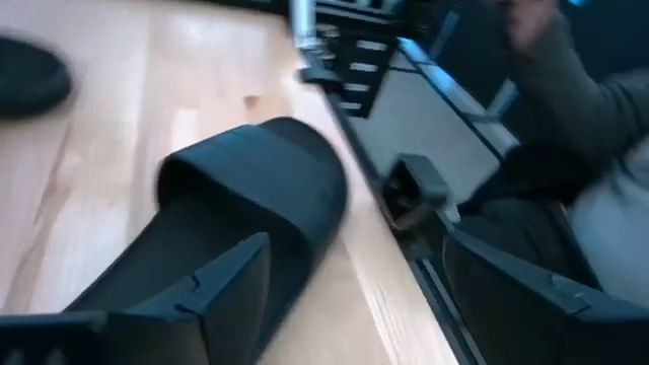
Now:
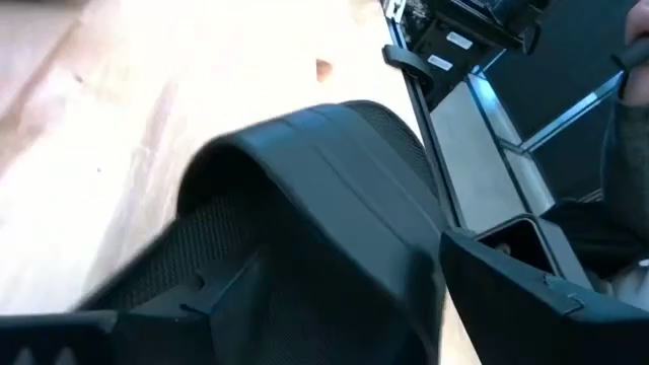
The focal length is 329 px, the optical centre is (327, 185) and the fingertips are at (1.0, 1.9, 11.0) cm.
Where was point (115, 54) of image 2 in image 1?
[102, 133]
